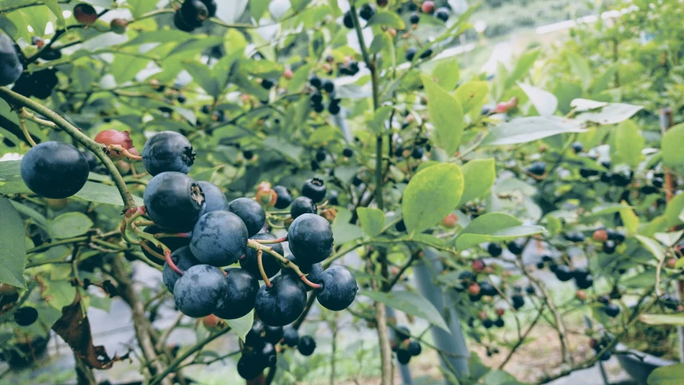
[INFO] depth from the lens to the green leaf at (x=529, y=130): 22 centimeters
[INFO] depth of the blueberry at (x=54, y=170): 12 centimeters
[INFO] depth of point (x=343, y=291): 14 centimeters
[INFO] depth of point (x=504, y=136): 22 centimeters
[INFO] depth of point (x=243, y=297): 13 centimeters
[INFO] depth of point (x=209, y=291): 12 centimeters
